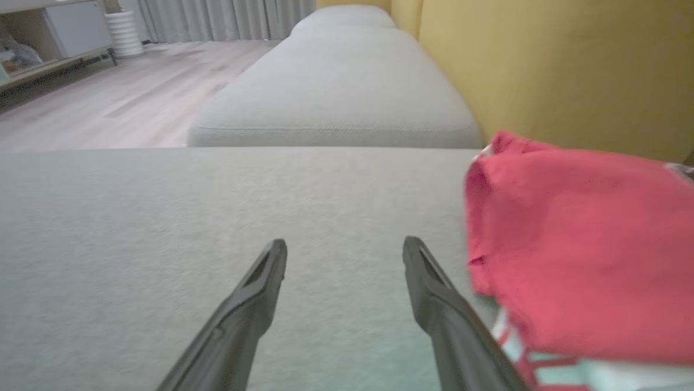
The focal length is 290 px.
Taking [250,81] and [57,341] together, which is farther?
[250,81]

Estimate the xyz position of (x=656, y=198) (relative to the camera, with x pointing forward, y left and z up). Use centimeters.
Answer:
(15.2, -16.6, -0.1)

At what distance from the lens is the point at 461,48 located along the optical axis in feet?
2.388

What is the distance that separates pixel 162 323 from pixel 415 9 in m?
1.564

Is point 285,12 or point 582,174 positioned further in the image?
point 285,12

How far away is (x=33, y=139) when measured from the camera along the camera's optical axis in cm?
128.1

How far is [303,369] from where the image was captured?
0.133 metres

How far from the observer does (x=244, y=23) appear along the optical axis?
3138 mm

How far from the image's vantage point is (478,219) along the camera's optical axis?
190 mm

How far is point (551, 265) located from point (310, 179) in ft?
0.651

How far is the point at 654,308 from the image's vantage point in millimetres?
130

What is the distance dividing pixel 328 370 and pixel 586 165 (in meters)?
0.182

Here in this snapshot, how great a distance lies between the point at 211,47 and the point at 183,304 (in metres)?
3.349

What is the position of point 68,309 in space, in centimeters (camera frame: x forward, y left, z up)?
(15.4, 16.3, -6.6)

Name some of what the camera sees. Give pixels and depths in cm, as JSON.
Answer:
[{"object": "low cabinet", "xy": [24, 36], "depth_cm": 187.1}]

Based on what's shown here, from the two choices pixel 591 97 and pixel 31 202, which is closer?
pixel 31 202

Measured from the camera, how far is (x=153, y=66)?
231.2cm

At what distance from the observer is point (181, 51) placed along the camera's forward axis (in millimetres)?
2806
